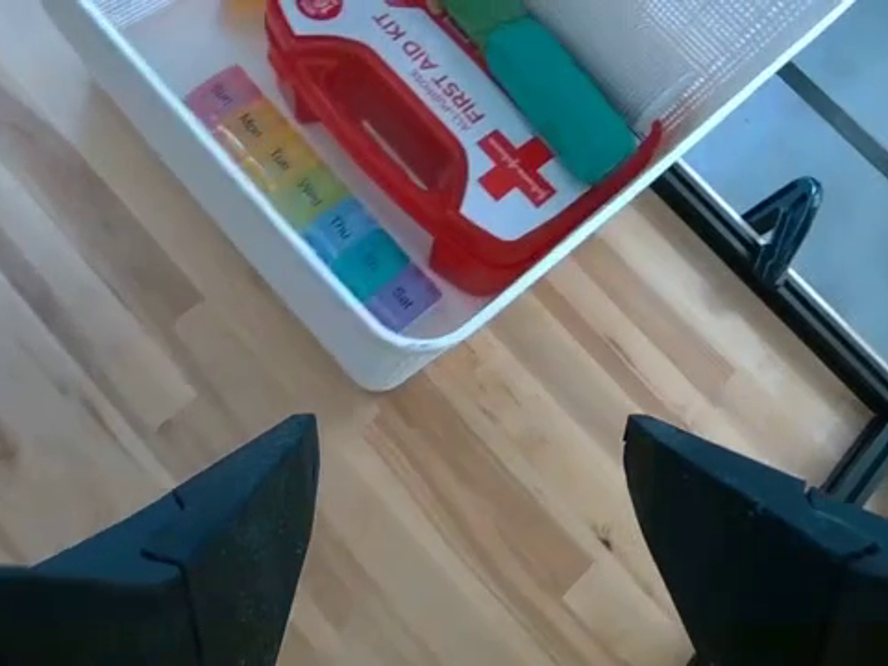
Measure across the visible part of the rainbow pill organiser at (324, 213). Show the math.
Real span ≈ 22.6 cm
Edges: (206, 81), (417, 315)
Span in the image = √((417 - 206)² + (315 - 81)²) = 315 px
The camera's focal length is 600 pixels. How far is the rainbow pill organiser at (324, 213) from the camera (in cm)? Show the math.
Distance = focal length × real span / span in the image = 600 × 22.6 / 315 = 43.0 cm
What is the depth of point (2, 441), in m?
0.368
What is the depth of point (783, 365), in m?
0.463
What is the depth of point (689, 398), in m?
0.444
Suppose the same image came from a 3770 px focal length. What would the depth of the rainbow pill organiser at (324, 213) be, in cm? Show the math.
Distance = focal length × real span / span in the image = 3770 × 22.6 / 315 = 270.5 cm
